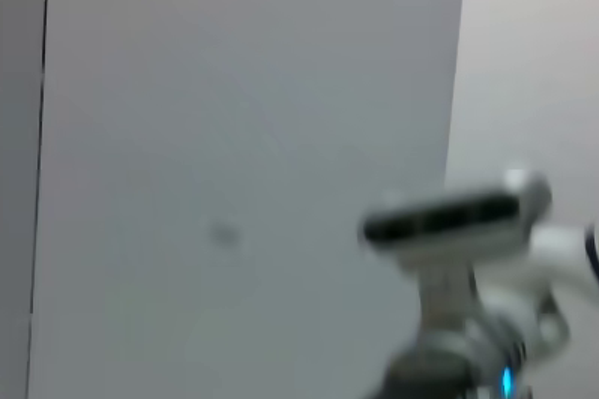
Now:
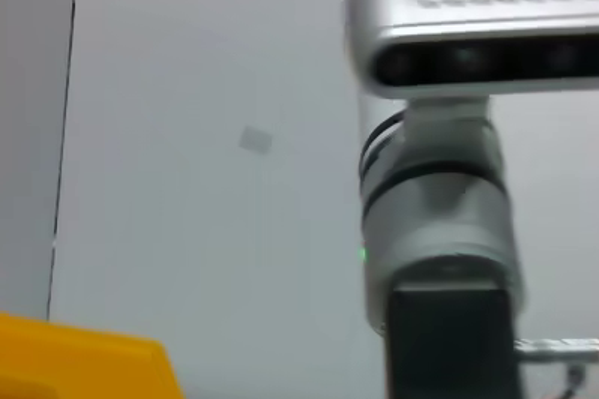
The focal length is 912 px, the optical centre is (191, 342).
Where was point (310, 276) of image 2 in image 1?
[282, 360]
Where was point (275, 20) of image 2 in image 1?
[234, 117]
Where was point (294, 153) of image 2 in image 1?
[260, 242]
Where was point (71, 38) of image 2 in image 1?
[38, 141]
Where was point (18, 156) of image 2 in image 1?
out of view
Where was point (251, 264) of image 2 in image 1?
[224, 351]
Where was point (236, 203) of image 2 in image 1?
[206, 292]
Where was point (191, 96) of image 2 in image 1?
[157, 192]
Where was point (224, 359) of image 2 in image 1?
out of view
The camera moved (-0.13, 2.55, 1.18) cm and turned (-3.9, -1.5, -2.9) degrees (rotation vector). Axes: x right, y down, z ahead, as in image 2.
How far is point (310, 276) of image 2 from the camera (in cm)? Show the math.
Same point in image 1: (282, 360)
Lens distortion: small
Without the rotation = (282, 360) rotated by (3.9, 1.5, 2.9) degrees = (307, 303)
Parallax in y = 303 − 276 = 27 px
Pixels from centre = 303 − 342 = -39 px
Depth = (focal length × move down − pixels from centre × move ahead) / parallax = (912 × 2.55 − (-39) × 1.18) / 27 = (2325.6 − (-46.02)) / 27 = 2371.62 / 27 = 87.8 cm
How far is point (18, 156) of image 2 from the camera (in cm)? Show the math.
Same point in image 1: out of view, so can't triangulate
Estimated depth ≈ 84.1 cm
